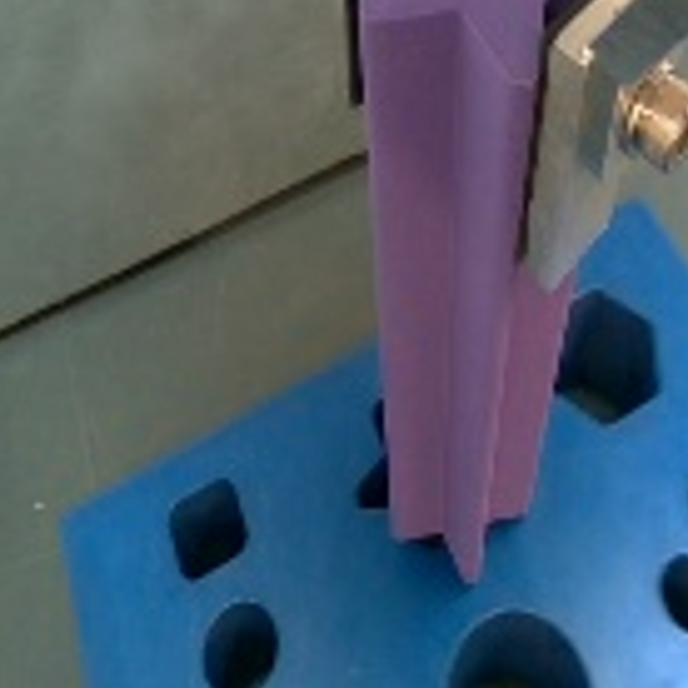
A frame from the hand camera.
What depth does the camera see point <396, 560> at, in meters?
~0.25 meters
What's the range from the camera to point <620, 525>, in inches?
~9 inches
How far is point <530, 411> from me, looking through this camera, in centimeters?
~19 centimeters
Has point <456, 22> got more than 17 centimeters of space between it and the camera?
nope
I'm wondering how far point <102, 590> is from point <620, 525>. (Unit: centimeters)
~16 centimeters
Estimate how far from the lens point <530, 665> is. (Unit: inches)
~10 inches
